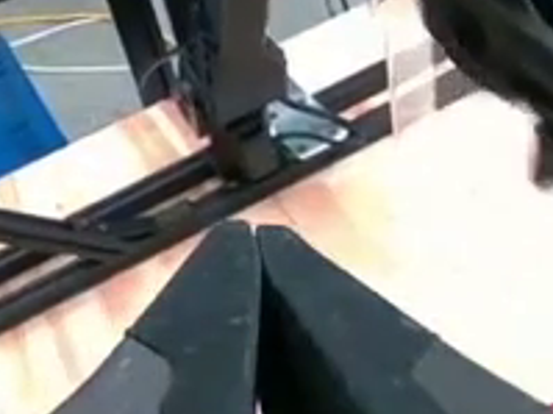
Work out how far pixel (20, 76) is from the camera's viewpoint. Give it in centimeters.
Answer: 143.3
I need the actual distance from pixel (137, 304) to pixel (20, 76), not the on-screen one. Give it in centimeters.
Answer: 81.6
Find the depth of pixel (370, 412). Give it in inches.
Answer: 2.6
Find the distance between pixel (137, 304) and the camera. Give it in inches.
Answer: 29.0
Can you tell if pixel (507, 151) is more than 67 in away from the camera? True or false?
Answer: false
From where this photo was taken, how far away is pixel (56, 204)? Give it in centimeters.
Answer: 83.8
